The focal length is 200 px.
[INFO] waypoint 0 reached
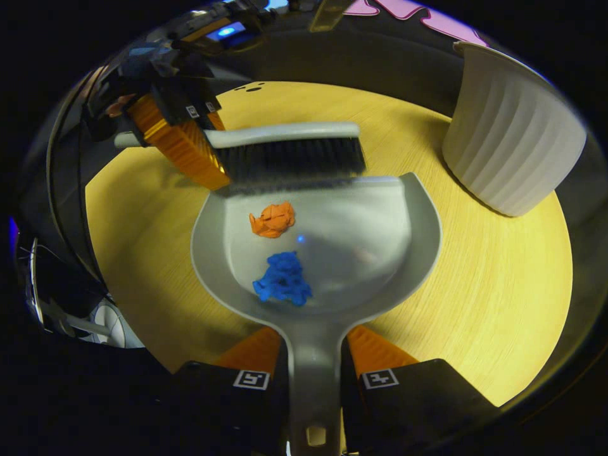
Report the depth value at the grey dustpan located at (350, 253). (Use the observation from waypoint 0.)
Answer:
The grey dustpan located at (350, 253) sits about 15.7 cm away.
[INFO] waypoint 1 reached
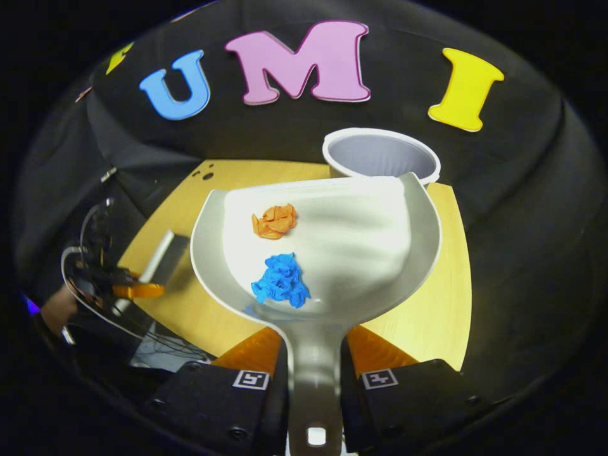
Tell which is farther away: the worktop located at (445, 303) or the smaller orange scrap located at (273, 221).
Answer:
The worktop is deeper.
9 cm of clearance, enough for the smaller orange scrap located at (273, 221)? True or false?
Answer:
true
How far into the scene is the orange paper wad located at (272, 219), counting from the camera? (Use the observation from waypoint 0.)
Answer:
I'd estimate 16.7 cm.
